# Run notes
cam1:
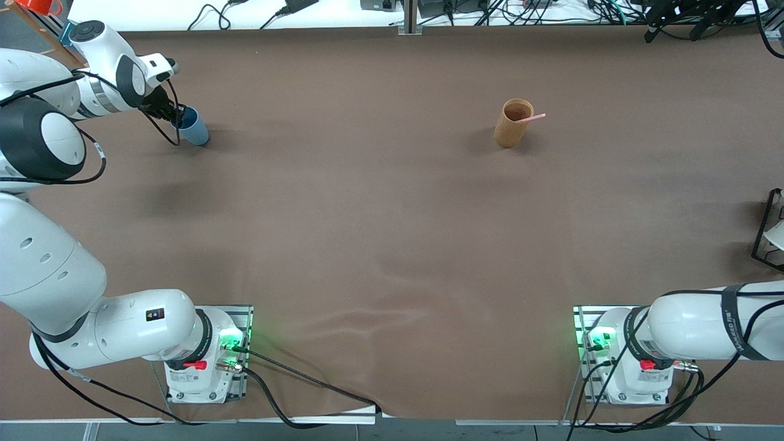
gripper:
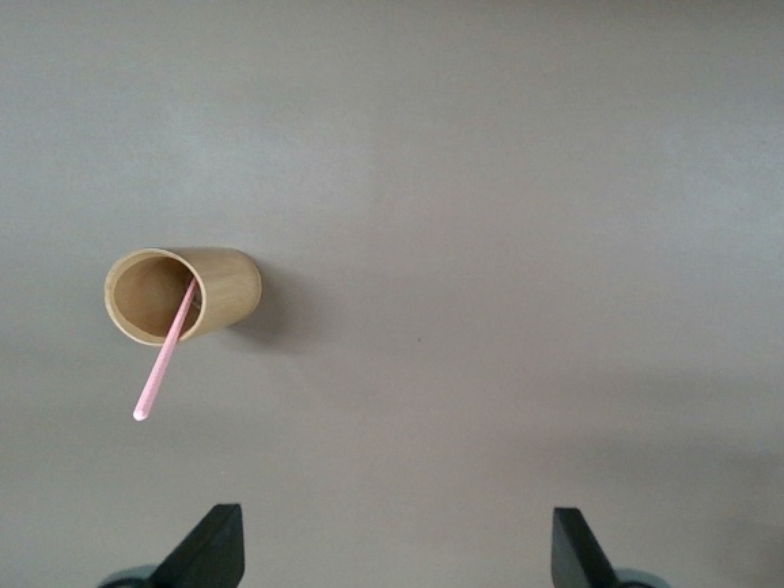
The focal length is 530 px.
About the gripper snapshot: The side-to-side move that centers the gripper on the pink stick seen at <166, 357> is 19 cm to the left.
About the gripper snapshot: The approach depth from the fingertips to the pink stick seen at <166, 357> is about 24 cm.
